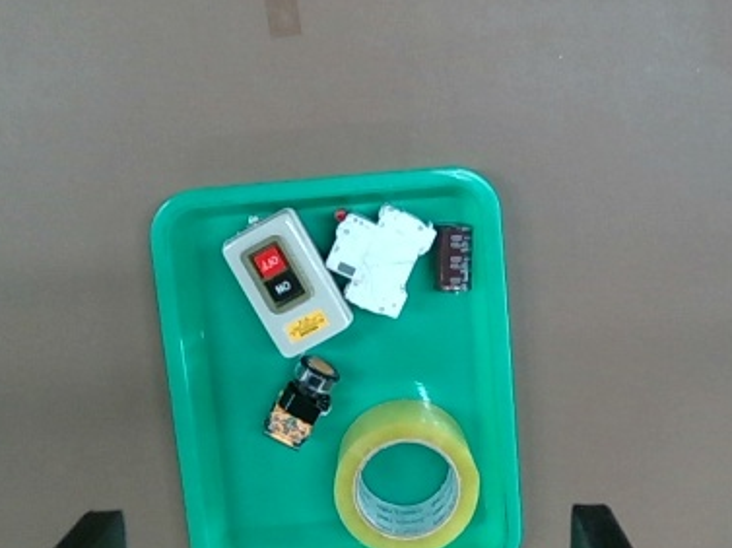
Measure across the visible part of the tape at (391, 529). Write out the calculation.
True size ≈ 10.8 cm
Opposite edges: (336, 479), (478, 479)
Size in the image = 478 - 336 = 142 px
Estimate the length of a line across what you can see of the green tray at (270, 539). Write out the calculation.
True size ≈ 26.6 cm
Opposite edges: (171, 399), (511, 368)
Size in the image = sqrt((511 - 171)^2 + (399 - 368)^2) = 341 px
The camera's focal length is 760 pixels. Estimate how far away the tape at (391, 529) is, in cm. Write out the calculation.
Depth = focal length * true size / size in the image = 760 * 10.8 / 142 = 57.8 cm
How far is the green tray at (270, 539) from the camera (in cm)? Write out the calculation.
Depth = focal length * true size / size in the image = 760 * 26.6 / 341 = 59.3 cm
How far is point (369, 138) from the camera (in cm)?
58.5
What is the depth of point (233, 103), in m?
0.575
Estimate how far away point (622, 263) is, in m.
0.609
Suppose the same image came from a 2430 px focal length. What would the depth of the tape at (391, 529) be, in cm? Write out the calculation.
Depth = focal length * true size / size in the image = 2430 * 10.8 / 142 = 184.8 cm
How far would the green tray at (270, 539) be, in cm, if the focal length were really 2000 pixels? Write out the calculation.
Depth = focal length * true size / size in the image = 2000 * 26.6 / 341 = 156.0 cm
